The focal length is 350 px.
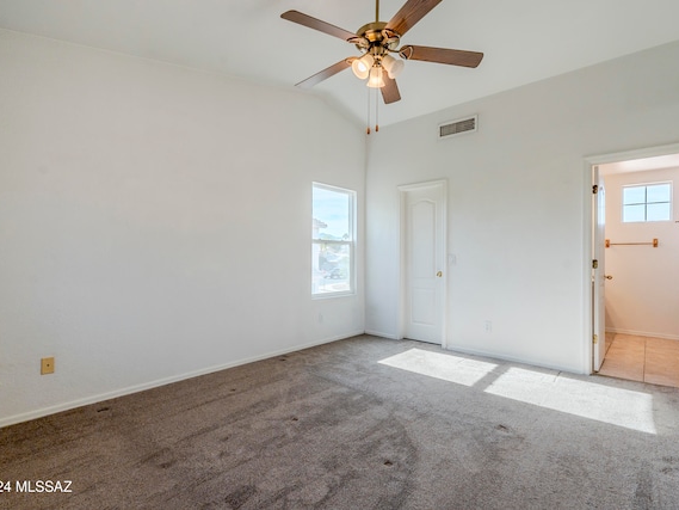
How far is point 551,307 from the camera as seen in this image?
3.60 metres

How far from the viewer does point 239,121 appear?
383 cm

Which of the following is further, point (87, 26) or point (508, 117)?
point (508, 117)

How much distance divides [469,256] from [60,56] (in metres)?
4.30

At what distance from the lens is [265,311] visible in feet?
13.4

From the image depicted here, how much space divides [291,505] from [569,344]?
3.15m

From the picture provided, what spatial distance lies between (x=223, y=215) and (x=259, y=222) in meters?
0.43

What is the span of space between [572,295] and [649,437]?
149cm

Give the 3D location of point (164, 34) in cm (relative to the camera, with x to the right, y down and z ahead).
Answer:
(-143, -181, 291)

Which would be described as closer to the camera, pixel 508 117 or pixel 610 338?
pixel 508 117

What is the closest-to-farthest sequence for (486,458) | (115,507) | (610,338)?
(115,507), (486,458), (610,338)

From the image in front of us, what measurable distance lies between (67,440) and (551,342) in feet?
13.8

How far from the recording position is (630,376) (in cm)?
336

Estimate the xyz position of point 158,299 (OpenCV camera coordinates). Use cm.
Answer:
(-167, 41, 327)

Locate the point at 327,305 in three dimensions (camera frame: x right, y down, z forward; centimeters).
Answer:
(-16, 68, 476)

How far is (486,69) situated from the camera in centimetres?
358

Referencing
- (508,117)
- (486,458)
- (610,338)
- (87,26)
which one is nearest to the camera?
(486,458)

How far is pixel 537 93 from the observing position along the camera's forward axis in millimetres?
3645

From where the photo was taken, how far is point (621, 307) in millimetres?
5269

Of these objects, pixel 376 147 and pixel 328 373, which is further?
pixel 376 147

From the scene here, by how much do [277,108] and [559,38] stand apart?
291cm

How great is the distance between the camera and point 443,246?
448cm

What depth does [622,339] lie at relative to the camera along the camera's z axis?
16.0 ft
